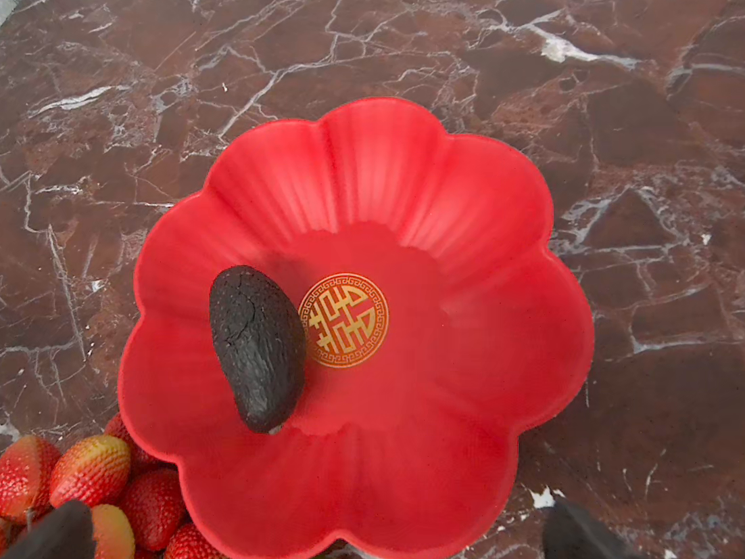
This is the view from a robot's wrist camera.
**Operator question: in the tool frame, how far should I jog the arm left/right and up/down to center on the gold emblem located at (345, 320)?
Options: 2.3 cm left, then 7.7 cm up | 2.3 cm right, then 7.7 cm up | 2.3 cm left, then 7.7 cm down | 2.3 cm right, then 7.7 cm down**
2.3 cm right, then 7.7 cm down

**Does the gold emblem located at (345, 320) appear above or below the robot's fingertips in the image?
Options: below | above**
above

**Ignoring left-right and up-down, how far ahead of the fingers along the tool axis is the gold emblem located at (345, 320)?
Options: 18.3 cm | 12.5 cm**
18.3 cm

